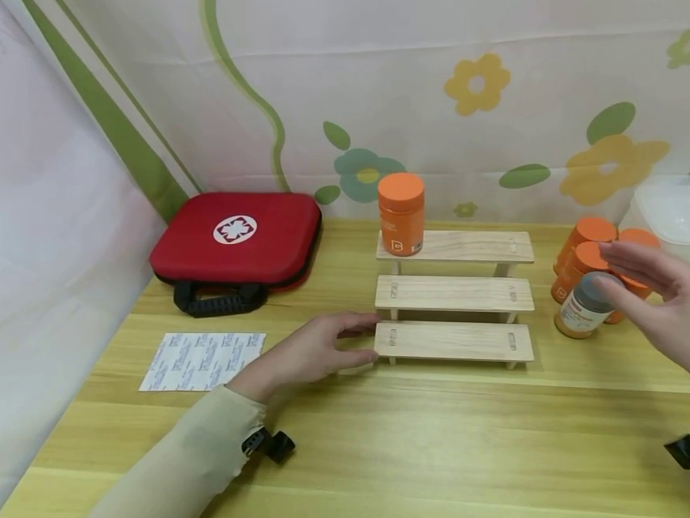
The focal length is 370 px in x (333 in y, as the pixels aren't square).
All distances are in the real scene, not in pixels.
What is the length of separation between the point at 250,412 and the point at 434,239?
299 mm

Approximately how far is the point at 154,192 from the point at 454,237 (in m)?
0.49

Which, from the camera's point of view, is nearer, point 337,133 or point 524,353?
point 524,353

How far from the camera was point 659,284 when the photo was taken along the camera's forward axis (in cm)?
32.1

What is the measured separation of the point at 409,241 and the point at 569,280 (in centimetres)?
23.9

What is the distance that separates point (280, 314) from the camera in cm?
57.4

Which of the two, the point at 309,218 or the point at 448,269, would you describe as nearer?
the point at 448,269

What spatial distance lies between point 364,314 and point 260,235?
23.5cm

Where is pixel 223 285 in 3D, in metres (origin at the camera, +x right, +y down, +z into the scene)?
(-0.177, 0.043, 0.575)

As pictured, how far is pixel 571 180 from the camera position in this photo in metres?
0.54

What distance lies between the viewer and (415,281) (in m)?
0.48

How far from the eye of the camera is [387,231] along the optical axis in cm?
43.3

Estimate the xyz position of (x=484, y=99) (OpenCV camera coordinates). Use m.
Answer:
(0.181, -0.229, 0.451)

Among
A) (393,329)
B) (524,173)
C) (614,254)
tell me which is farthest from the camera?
(524,173)

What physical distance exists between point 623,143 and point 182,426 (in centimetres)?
67.3

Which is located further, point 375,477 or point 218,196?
point 218,196

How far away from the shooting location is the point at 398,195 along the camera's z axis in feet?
1.25

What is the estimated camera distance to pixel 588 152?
0.50 metres

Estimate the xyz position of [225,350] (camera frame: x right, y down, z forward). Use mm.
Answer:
(-165, 142, 547)

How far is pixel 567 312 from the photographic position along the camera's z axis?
449 millimetres

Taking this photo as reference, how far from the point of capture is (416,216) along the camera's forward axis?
41.1 cm

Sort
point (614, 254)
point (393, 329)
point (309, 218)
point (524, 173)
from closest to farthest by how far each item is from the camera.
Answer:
point (614, 254)
point (393, 329)
point (524, 173)
point (309, 218)

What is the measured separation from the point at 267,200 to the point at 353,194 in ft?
0.50
